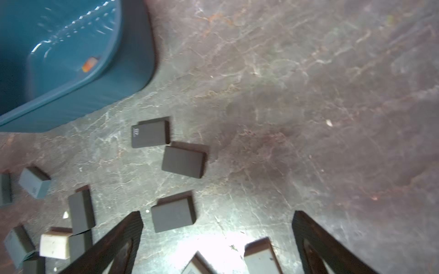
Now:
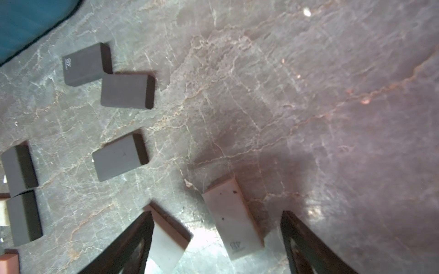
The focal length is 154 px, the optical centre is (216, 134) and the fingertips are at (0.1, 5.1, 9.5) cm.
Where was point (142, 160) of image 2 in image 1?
[193, 219]
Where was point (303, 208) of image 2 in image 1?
out of view
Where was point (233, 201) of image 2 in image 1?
[269, 267]
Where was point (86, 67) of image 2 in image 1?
[151, 138]
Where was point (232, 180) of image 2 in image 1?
[269, 248]
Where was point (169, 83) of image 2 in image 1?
[217, 158]
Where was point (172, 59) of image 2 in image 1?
[221, 140]
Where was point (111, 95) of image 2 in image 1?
[171, 164]
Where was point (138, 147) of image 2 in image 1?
[190, 209]
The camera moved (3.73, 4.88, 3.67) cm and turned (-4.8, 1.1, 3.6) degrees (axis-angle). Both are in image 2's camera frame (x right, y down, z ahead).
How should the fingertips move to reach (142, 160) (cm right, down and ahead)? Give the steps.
Same point in image 1: (193, 219)
Lens distortion: small
With the camera's turn undone = (193, 219) rotated by (4.8, -1.1, -3.6) degrees = (196, 204)
Disparity in x = 196 - 142 = 54 px
Pixels from centre = 196 - 216 = -20 px
Depth = (focal length * move right - pixels from centre * move ahead) / disparity = (154 * 3.73 - (-20) * 3.67) / 54 = (574.42 - (-73.4)) / 54 = 647.82 / 54 = 12.0 cm
Right of the camera = (x - centre x) * depth / focal length = (142 - 216) * 12.0 / 154 = -5.8 cm
Down from the camera = (y - centre y) * depth / focal length = (160 - 134) * 12.0 / 154 = 2.0 cm
Offset = (right, down, depth) - fingertips = (-5.8, 2.0, 12.0) - (0.1, 5.1, 9.5) = (-5.9, -3.1, 2.5) cm
Would the fingertips close on that exact spot? no
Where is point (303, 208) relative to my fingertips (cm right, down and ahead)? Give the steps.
Same point in image 1: out of view, so can't triangulate
Estimated depth ~ 10.1 cm
Right of the camera ~ 5.7 cm
Down from the camera ~ 4.5 cm
Offset = (right, down, depth) - fingertips = (5.7, 4.5, 10.1) - (0.1, 5.1, 9.5) = (5.6, -0.6, 0.6) cm
Would the fingertips close on that exact spot? no
